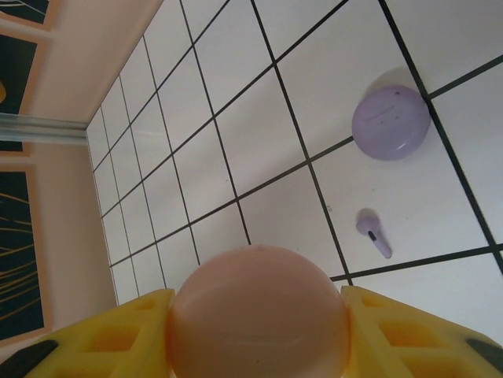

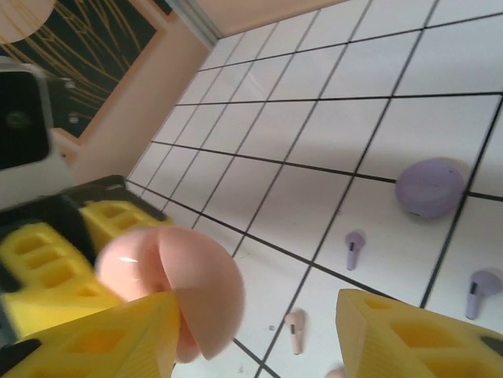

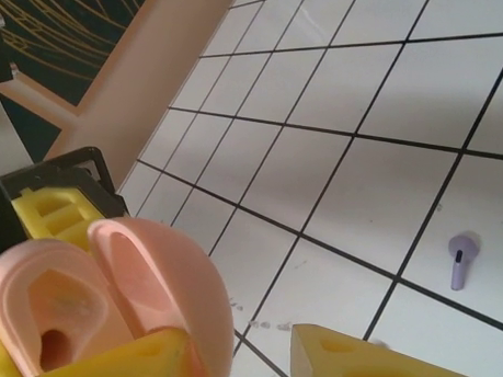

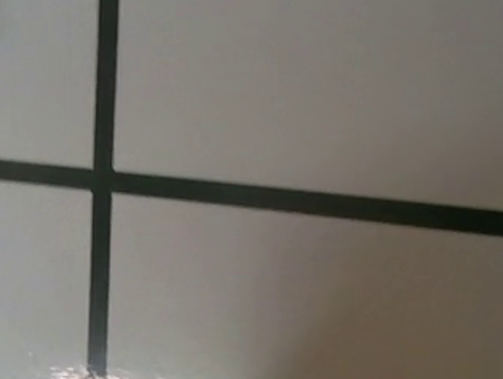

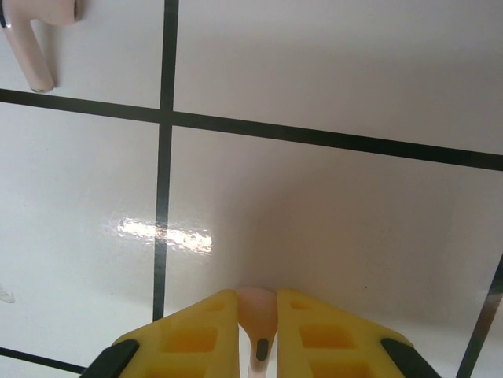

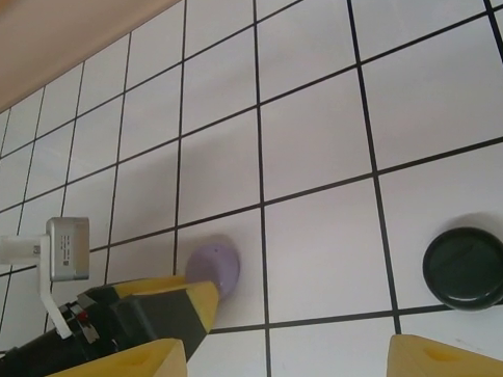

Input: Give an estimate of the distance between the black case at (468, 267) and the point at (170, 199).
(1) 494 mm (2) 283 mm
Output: 2
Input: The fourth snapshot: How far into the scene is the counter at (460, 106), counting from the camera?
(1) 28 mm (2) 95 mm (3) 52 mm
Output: 2
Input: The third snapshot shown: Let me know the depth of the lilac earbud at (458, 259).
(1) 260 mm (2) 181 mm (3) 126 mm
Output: 1
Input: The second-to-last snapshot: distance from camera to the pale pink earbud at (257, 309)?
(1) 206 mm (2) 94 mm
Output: 2
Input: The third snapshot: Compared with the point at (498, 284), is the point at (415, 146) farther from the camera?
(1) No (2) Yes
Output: 2
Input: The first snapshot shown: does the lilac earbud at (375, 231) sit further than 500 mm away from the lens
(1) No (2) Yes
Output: 1
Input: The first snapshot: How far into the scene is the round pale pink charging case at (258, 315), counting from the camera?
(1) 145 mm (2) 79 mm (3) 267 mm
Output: 2
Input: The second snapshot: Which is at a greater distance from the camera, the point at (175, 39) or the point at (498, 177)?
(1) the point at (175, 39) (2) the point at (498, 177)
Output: 1
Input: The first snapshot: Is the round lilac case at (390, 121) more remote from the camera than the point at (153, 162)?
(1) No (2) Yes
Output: 1
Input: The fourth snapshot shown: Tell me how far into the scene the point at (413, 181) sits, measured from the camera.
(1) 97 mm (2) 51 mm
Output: 1
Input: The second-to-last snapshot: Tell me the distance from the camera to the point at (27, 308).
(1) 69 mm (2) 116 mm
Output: 2
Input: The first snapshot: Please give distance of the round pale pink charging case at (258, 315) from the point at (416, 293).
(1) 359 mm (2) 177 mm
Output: 2
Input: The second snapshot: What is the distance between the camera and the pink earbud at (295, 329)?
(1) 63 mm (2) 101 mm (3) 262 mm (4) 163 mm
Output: 3
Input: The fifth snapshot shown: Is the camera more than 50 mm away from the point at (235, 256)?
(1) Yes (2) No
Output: 1
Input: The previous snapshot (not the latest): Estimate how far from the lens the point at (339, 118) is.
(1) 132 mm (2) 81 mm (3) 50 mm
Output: 2
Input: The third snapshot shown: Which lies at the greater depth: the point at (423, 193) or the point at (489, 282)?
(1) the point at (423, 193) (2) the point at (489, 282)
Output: 1
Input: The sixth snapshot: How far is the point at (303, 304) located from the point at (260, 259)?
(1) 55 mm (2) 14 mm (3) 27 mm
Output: 1
